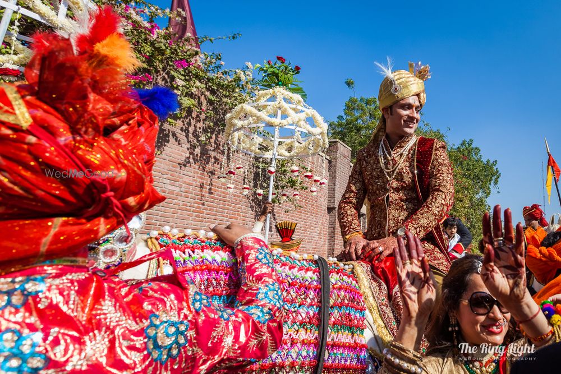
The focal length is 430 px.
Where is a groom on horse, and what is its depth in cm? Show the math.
Position in the image: (399, 182)
Edge pixels: (390, 296), (410, 63)
Apparent size = sqrt((410 - 390)**2 + (296 - 63)**2) = 234 px
Actual size ~ 101.0 cm
Depth = focal length * actual size / apparent size = 430 * 101.0 / 234 = 185.6 cm
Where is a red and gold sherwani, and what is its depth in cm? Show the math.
Position in the image: (397, 216)
Edge pixels: (378, 335), (410, 137)
Apparent size = sqrt((410 - 378)**2 + (335 - 137)**2) = 201 px
Actual size ~ 85.1 cm
Depth = focal length * actual size / apparent size = 430 * 85.1 / 201 = 182.1 cm
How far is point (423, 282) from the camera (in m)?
1.225
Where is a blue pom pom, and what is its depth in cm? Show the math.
Position in the image: (159, 101)
Edge pixels: (136, 91), (178, 109)
Apparent size = sqrt((178 - 136)**2 + (109 - 91)**2) = 46 px
Actual size ~ 11.5 cm
Depth = focal length * actual size / apparent size = 430 * 11.5 / 46 = 107.5 cm
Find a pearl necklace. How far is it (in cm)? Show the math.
Position in the image: (390, 155)
Edge pixels: (382, 170), (413, 135)
Apparent size = sqrt((413 - 382)**2 + (170 - 135)**2) = 47 px
Actual size ~ 21.0 cm
Depth = focal length * actual size / apparent size = 430 * 21.0 / 47 = 192.1 cm
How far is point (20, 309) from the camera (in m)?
0.819
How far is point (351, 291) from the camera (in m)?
1.499
